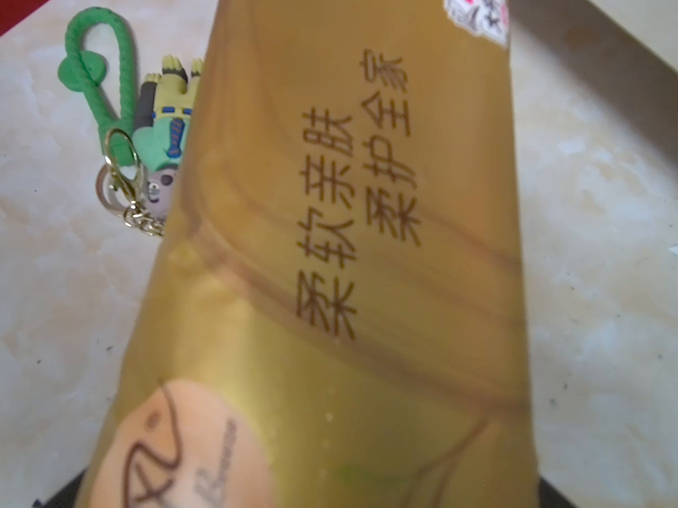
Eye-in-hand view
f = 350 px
Input: What is the distance that the fingertips are from the small green keychain seen at (144, 137)? In cm, please. Digits only.
Output: 12
